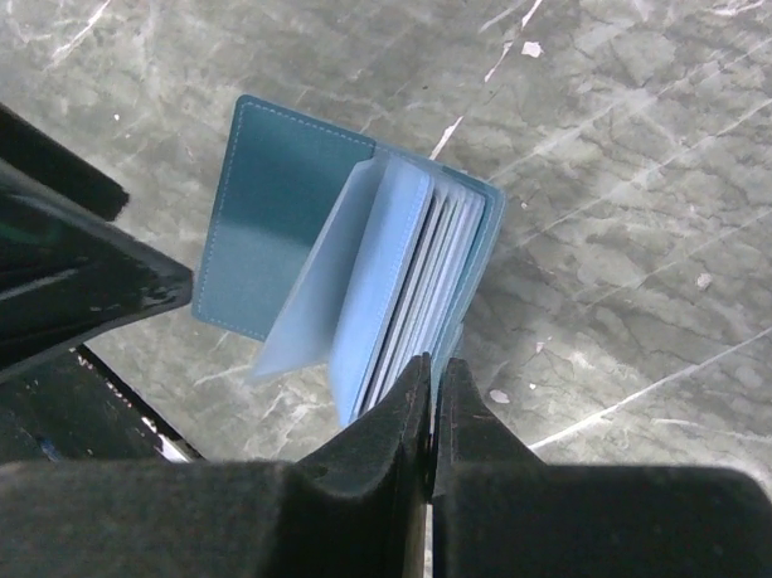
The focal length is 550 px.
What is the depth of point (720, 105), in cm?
19.8
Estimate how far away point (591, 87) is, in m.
0.209
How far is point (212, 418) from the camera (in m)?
0.283
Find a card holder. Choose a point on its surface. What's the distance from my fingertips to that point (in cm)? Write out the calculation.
Where the fingertips would meet: at (439, 368), depth ~ 14.9 cm
Card holder: at (326, 202), depth ~ 23.3 cm
Forward = object depth - fingertip depth = 23.3 - 14.9 = 8.4 cm
Right of the fingertips ~ -5.1 cm
Down from the fingertips ~ -6.0 cm
Straight-line distance = sqrt(forward**2 + right**2 + down**2) = sqrt(8.4**2 + (-5.1)**2 + (-6.0)**2) = 11.5 cm
